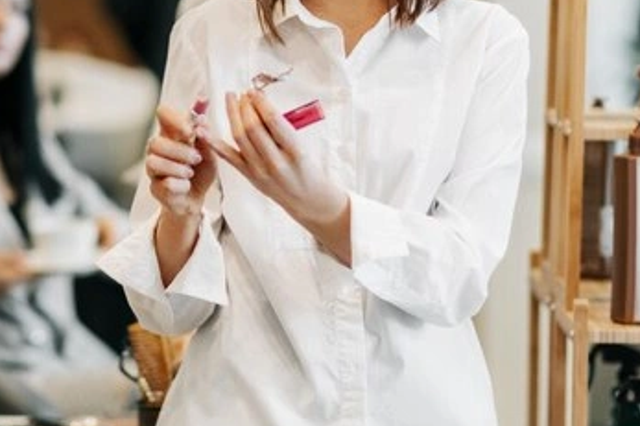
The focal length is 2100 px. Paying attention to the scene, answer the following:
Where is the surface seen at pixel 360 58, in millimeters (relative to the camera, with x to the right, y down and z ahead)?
(39, -149, 2022)

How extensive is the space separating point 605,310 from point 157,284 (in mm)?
694

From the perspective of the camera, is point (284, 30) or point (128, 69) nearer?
point (284, 30)

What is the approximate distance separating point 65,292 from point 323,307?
213 centimetres

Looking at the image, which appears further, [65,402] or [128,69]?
[128,69]

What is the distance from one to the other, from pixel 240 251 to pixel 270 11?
237 millimetres

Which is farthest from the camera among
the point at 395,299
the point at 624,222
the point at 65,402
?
the point at 65,402

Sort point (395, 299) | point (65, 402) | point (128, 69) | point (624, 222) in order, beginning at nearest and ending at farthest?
point (395, 299) < point (624, 222) < point (65, 402) < point (128, 69)

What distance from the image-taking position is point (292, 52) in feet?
6.72

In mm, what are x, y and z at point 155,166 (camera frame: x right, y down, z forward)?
(-149, -42, 1913)

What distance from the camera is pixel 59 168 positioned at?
4168 mm

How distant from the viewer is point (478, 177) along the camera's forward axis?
6.55 feet

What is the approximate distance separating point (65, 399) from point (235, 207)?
1715mm

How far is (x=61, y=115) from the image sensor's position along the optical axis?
19.6 ft

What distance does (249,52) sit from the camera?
6.75 ft

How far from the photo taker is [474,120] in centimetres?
201

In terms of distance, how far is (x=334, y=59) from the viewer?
202 cm

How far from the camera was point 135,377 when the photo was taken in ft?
8.56

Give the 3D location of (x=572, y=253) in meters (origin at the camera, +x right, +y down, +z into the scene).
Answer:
(0.29, 0.05, 2.48)

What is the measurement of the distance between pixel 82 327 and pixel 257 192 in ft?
7.16

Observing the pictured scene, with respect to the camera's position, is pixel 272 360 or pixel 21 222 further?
pixel 21 222

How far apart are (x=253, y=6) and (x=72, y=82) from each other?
14.1 ft

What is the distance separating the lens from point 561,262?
2.54 meters
